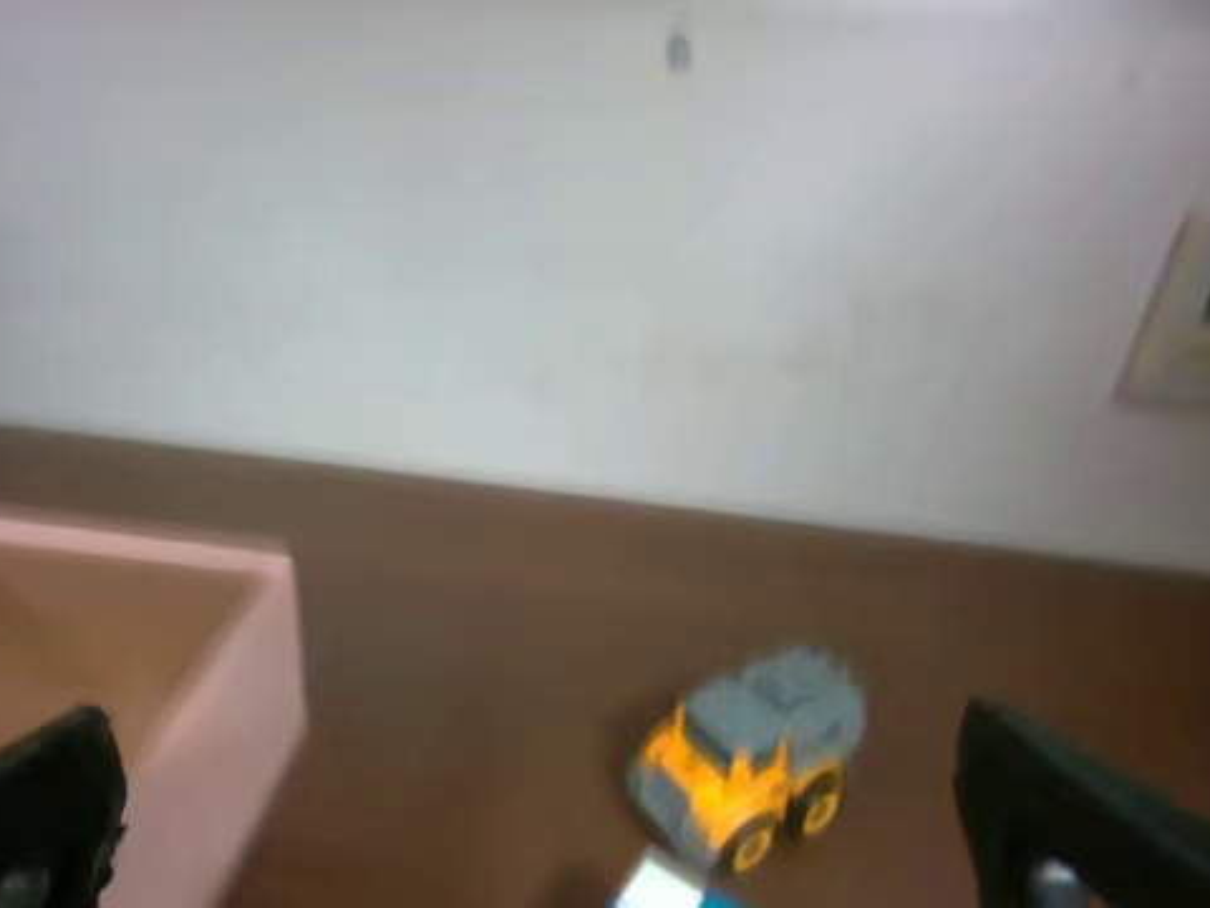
the yellow toy truck width (inches):
4.2
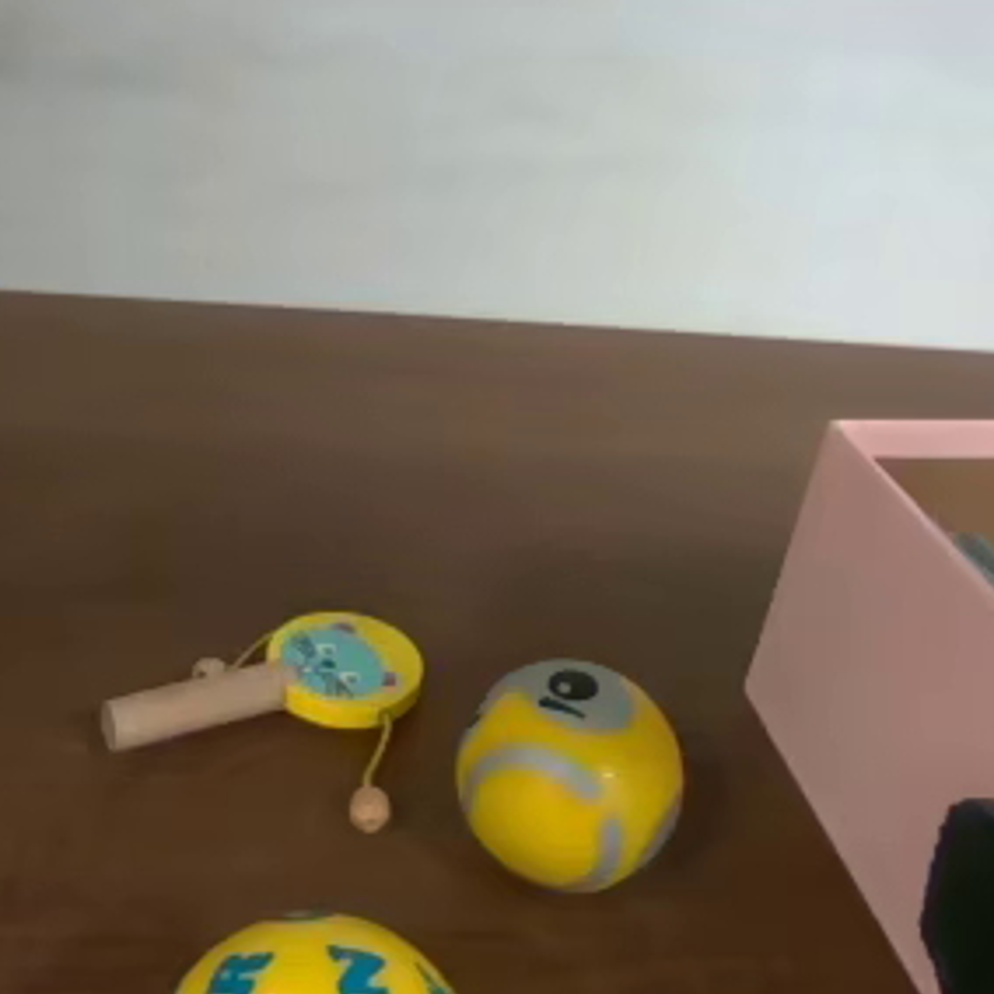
the lettered ball at pixel [572, 761] width (inches):
2.2
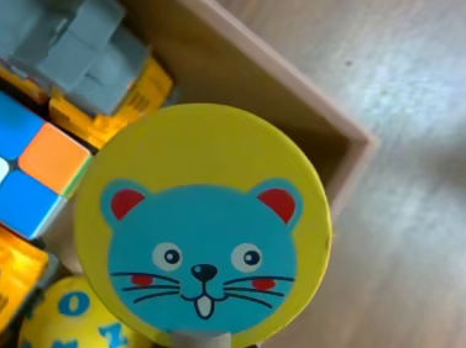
the round yellow disc at pixel [204, 233] width (inches):
2.0
